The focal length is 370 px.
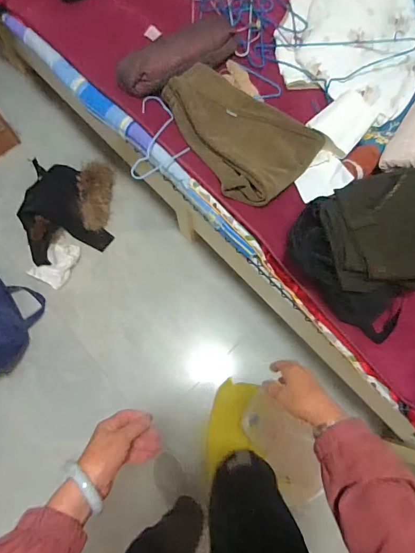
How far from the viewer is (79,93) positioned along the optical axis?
1.06 meters

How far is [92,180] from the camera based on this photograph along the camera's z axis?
136.9cm

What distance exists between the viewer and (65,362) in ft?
4.20

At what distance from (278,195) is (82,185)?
0.79 m

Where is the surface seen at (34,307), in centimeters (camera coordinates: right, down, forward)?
(-60.7, 10.9, 130.2)

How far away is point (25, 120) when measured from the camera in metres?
1.44

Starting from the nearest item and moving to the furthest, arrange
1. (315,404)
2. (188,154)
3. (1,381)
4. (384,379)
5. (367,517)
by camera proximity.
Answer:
1. (367,517)
2. (315,404)
3. (384,379)
4. (188,154)
5. (1,381)

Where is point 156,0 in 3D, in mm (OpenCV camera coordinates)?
(-164, -886, 1169)

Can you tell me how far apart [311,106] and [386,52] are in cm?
25.7

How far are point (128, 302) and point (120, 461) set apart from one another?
87.8cm

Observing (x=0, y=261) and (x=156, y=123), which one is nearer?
(x=156, y=123)

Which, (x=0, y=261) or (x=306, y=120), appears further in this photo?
(x=0, y=261)

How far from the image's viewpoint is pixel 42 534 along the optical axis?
37.9cm

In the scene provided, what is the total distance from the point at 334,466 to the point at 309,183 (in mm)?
710

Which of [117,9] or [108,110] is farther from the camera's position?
[117,9]

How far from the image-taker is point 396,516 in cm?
38.8

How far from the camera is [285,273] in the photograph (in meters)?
0.90

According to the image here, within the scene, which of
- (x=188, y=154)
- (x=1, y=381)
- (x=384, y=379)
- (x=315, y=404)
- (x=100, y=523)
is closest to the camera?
(x=315, y=404)

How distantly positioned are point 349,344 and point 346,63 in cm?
78.0

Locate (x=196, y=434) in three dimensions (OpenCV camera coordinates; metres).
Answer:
(-0.037, 0.528, 1.237)

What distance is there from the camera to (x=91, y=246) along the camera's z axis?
4.432ft

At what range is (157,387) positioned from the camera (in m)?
1.26

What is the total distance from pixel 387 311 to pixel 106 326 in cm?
90.4
